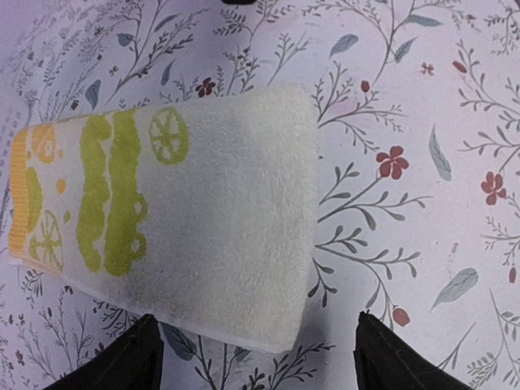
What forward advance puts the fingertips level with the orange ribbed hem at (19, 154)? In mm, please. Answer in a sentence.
To be level with the orange ribbed hem at (19, 154), the gripper must still advance 100 mm.
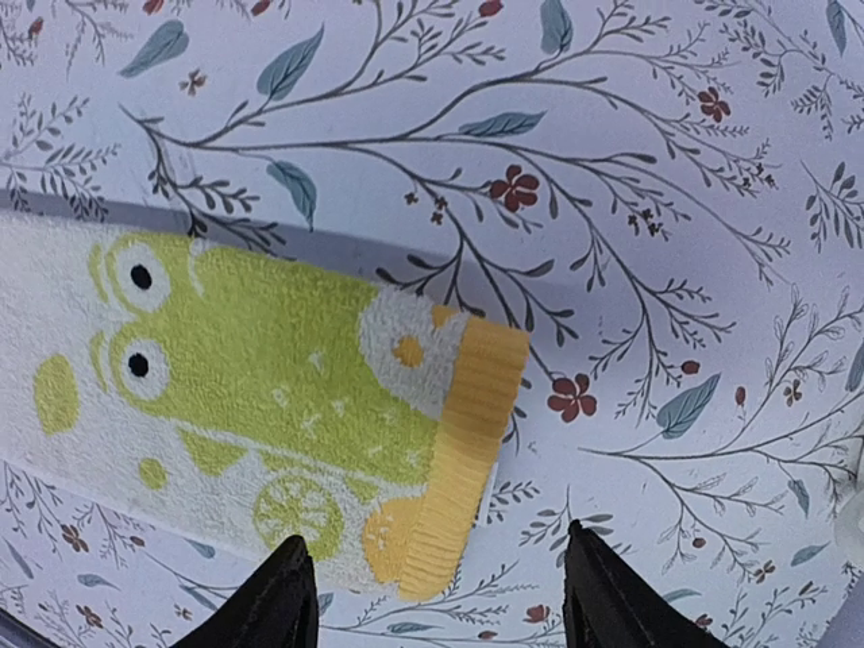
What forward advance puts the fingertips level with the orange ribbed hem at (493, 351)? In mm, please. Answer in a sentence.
To be level with the orange ribbed hem at (493, 351), the gripper must still advance 52 mm.
